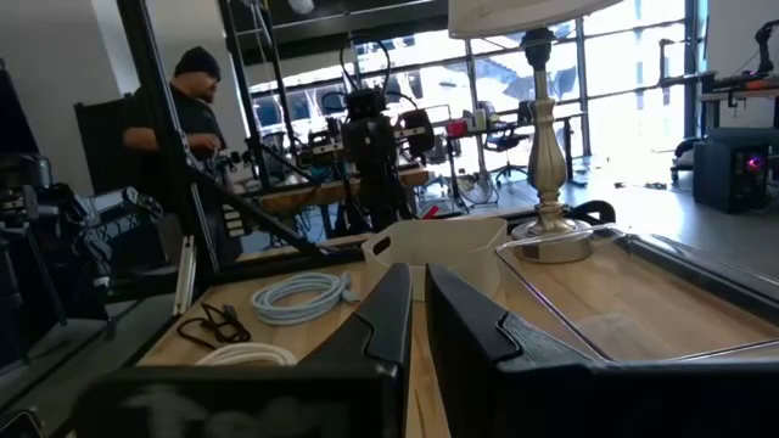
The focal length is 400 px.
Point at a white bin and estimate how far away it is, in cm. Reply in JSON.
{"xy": [455, 243], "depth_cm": 64.1}
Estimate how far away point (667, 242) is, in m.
0.57
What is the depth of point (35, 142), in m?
3.52
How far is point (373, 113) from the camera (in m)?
0.61
